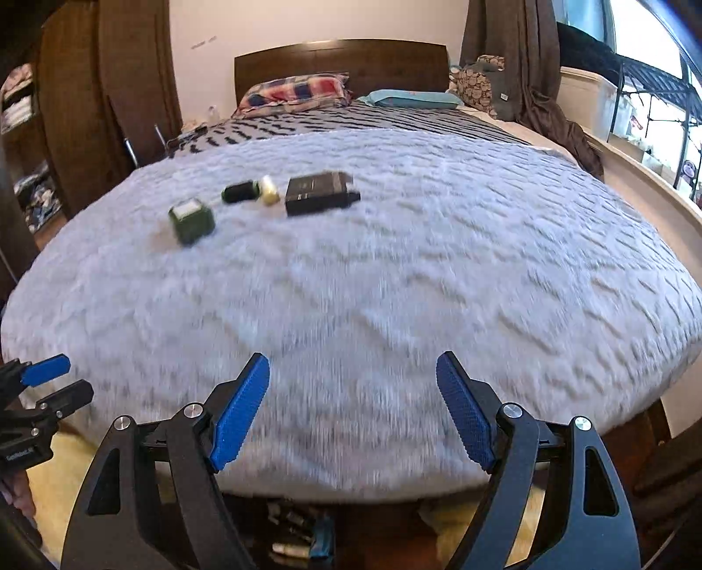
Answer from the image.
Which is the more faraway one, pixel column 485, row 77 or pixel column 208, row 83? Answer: pixel column 208, row 83
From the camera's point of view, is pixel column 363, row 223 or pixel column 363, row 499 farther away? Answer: pixel column 363, row 223
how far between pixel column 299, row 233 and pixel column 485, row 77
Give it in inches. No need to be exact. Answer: about 63 inches
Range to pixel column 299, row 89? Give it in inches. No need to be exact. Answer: about 46 inches
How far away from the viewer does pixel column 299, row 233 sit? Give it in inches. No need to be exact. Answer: about 10 inches
